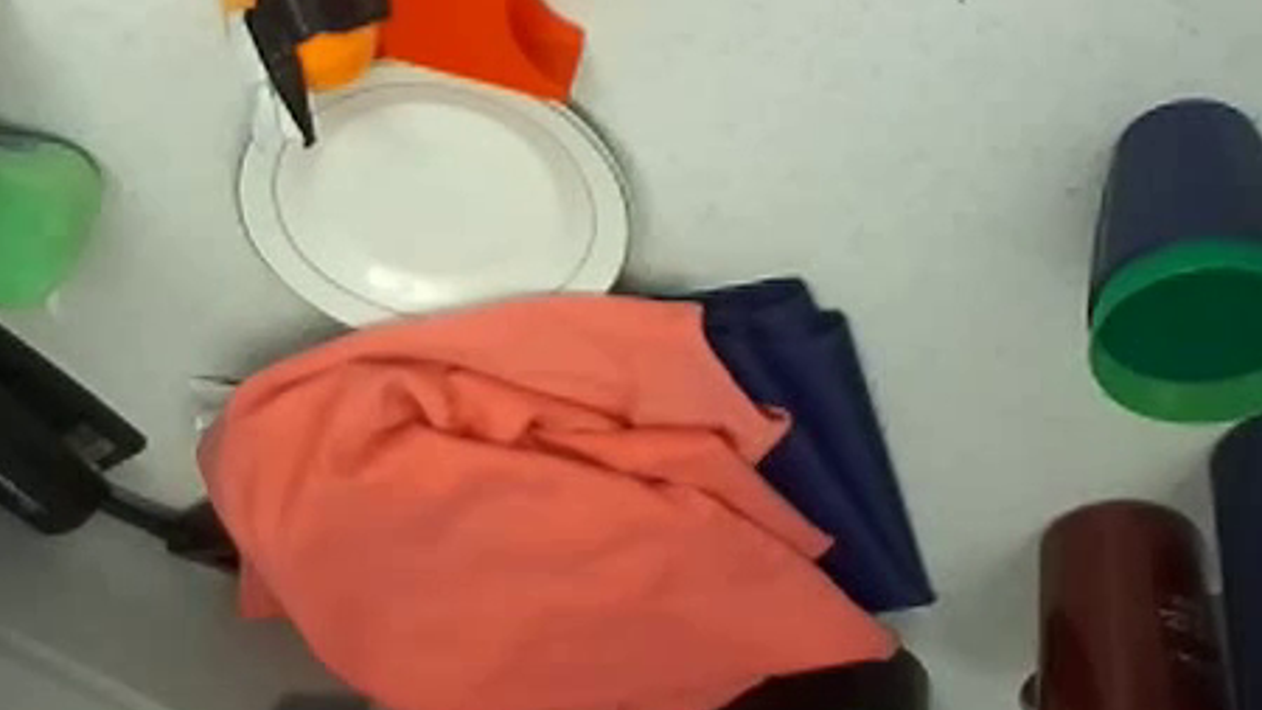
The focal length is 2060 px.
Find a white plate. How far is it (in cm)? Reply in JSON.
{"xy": [450, 206], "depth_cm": 79.6}
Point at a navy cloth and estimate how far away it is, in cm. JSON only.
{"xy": [786, 340], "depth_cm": 83.4}
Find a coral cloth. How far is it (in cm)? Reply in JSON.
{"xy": [523, 543], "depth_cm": 89.8}
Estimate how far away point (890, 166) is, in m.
0.773
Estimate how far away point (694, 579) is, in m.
0.924
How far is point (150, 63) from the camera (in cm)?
77.6
